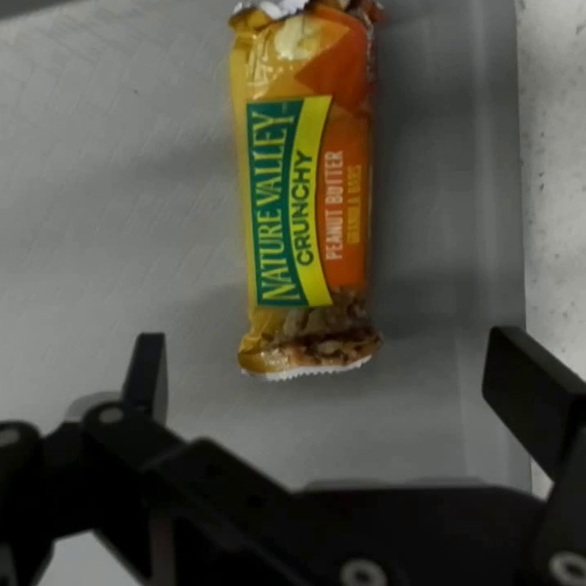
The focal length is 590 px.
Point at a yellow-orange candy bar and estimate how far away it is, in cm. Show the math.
Pixel: (301, 54)
Endpoints: (241, 190), (369, 190)
Size in the image = 369 - 241 = 128 px
Real size ≈ 3.9 cm
Depth = focal length · real size / size in the image = 590 · 3.9 / 128 = 18.0 cm
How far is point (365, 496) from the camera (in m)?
0.092
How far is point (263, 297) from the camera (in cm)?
19.4
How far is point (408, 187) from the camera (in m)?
0.207
